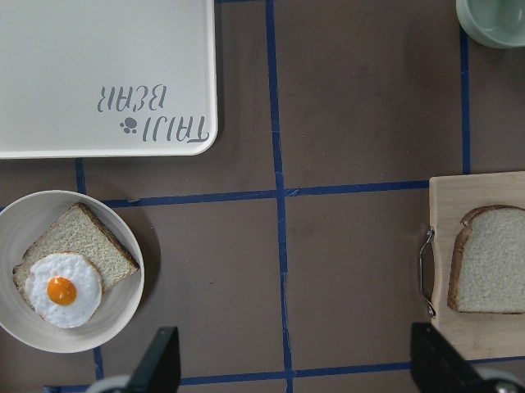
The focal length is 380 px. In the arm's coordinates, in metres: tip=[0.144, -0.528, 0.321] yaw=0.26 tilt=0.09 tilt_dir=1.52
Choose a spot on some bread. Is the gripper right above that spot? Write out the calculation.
Bread: at (487, 269)
Spot straight below the gripper: (267, 236)
Offset right in the image ≈ 0.267 m
Offset up in the image ≈ -0.046 m
Image right, in the arm's axes = (cos(yaw), sin(yaw)) = (cos(0.26), sin(0.26)) = (0.966, 0.257)
Image up, in the arm's axes = (-sin(yaw), cos(yaw)) = (-0.257, 0.966)
Move = offset right × image right + offset up × image up = 0.267 × (0.966, 0.257) + (-0.046) × (-0.257, 0.966) = (0.270, 0.024) m
New position = tip + move = (0.144, -0.528) + (0.270, 0.024) = (0.414, -0.504) m
Distance to move = √(0.270² + 0.024²) = 0.271 m
Lined up (within 0.02 m)? 0.271 ≥ 0.02, so no
